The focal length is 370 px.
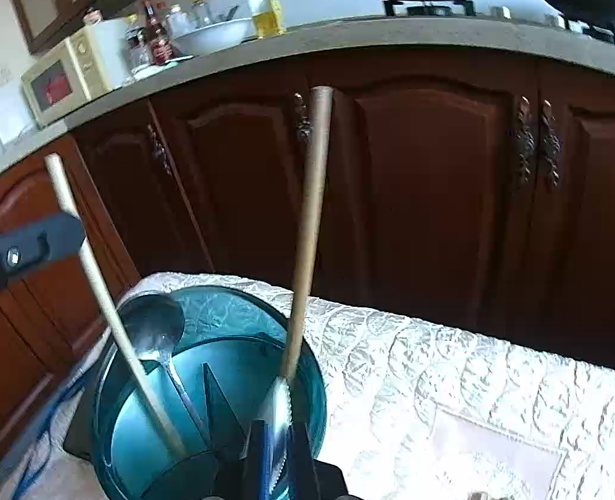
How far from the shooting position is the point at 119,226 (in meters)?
1.102

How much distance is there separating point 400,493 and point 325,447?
64mm

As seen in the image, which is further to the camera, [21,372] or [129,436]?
[21,372]

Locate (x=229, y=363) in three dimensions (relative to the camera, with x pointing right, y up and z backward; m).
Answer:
(-0.043, -0.063, -0.196)

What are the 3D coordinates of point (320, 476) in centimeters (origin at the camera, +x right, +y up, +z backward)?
(0.4, -5.7, -8.2)

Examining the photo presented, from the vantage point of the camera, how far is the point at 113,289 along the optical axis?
113.5 centimetres

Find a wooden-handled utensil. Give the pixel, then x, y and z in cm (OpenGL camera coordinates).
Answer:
(307, 227), at (0.0, 0.9, -14.2)

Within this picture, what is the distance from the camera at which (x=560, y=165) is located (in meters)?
0.498

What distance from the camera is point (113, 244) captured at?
1113 millimetres

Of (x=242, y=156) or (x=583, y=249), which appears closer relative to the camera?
(x=583, y=249)

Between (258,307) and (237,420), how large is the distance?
65 millimetres

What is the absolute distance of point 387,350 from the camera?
25.3 centimetres

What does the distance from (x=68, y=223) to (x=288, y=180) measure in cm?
65.1

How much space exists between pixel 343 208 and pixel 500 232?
12.29 inches

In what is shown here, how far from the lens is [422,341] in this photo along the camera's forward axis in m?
0.247

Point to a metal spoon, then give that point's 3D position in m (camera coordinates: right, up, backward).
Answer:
[159, 329], at (-0.078, -0.040, -0.180)

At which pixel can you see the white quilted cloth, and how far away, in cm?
(535, 430), 18.7 cm

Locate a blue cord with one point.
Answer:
[21, 490]

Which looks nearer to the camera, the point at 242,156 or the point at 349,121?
the point at 349,121

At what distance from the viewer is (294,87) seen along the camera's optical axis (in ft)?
2.094

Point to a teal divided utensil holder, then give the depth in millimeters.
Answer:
(207, 401), 192 millimeters

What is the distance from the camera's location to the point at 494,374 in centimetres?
21.5
